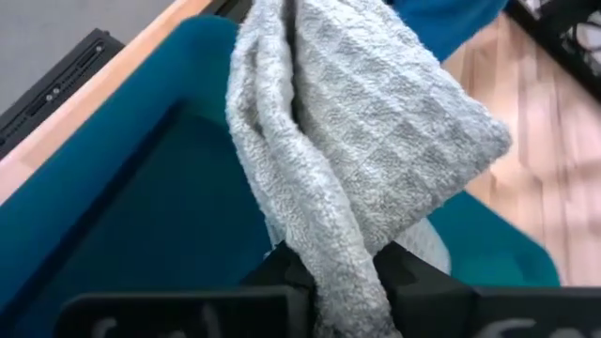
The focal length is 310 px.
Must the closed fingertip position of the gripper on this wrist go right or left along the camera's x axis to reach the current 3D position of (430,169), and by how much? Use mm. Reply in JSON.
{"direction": "right", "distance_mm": 22}

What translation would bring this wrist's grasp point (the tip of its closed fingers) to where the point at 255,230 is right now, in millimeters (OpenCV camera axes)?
(-36, 13, 59)

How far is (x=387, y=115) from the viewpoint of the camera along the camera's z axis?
78 millimetres

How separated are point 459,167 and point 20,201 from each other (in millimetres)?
117

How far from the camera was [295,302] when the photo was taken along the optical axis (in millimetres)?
36

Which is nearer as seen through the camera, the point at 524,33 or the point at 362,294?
the point at 362,294

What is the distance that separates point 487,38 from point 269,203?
46.2cm

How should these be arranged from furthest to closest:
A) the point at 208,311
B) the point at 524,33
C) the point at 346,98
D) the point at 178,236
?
the point at 524,33 → the point at 178,236 → the point at 346,98 → the point at 208,311

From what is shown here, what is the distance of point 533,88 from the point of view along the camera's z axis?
1.391 ft

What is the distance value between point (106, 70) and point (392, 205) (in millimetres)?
160

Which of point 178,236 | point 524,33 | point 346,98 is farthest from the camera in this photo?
point 524,33

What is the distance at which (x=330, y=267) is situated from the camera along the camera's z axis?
6.5 centimetres

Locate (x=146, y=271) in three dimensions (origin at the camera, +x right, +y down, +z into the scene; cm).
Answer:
(-7.2, 4.6, 13.9)

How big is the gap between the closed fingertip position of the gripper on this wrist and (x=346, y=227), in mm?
42

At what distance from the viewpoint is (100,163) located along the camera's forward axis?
11.8 centimetres

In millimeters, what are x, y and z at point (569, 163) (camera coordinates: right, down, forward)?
(352, -11, 397)

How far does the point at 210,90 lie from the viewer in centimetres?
15.7

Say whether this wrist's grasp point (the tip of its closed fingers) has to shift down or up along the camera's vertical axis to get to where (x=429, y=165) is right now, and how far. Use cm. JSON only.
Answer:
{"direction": "up", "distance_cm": 2.1}

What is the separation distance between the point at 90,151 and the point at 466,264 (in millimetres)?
228

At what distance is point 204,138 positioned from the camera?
171 millimetres

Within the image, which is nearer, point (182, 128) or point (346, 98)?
point (346, 98)

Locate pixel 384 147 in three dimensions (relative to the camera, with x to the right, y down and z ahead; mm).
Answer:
(21, -6, 77)

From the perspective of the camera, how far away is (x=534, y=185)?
339 millimetres

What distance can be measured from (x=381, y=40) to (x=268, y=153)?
44 mm

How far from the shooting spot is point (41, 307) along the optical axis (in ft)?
0.384

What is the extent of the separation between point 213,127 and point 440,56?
0.800ft

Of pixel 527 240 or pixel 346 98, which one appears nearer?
pixel 346 98
